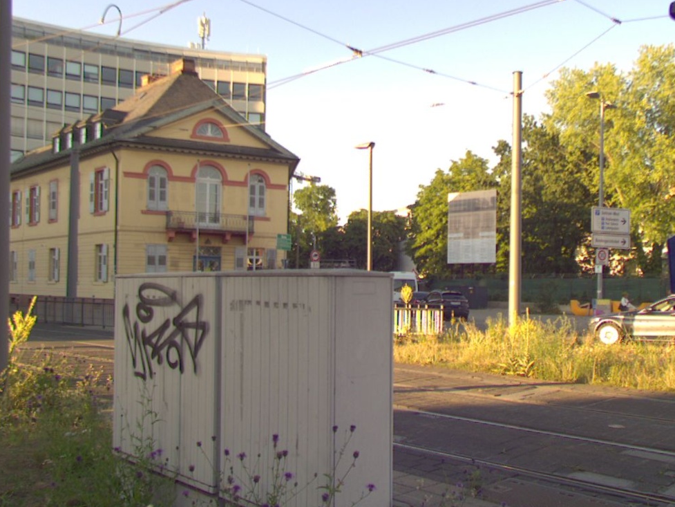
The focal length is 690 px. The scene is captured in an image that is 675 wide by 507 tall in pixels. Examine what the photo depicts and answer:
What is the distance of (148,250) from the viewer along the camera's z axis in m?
37.5

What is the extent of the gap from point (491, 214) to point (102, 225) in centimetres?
3198

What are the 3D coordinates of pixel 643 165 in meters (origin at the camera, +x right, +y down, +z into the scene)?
(23.91, -6.67, 53.18)

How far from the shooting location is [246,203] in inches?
1571

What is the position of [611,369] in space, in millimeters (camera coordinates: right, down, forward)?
(4484, 1837, 11123)

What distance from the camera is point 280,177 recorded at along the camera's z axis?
4092 cm

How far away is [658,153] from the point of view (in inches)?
2194

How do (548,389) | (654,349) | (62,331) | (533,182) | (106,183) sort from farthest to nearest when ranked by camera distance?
(533,182) > (106,183) > (62,331) > (654,349) > (548,389)

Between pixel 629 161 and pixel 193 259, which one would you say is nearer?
pixel 193 259

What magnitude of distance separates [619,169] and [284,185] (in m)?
29.1

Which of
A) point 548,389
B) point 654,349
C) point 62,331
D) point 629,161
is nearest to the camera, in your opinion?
point 548,389

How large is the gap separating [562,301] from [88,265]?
31724mm

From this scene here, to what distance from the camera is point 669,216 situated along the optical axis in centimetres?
5588

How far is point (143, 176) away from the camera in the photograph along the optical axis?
3755 centimetres

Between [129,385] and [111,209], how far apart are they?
2930cm

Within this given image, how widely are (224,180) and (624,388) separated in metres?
31.8

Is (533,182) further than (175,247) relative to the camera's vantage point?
Yes

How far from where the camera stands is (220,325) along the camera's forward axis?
11.1 feet

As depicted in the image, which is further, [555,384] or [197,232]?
[197,232]

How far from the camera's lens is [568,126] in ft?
197

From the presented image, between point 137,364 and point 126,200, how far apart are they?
25869 mm

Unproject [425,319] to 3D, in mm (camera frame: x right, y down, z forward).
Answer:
(2363, 1709, 18308)

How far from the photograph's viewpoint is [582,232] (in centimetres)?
6294
